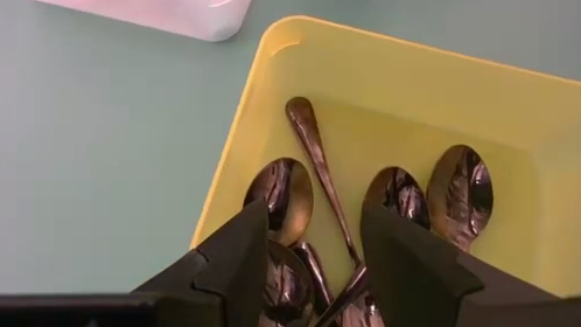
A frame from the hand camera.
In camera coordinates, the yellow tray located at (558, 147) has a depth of 0.22 m.
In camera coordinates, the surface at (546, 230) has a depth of 0.22 m.
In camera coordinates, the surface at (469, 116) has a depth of 0.23 m.
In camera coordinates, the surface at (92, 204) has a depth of 0.22 m.
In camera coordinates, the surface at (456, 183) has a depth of 0.21 m.
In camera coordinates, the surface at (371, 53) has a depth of 0.20 m.
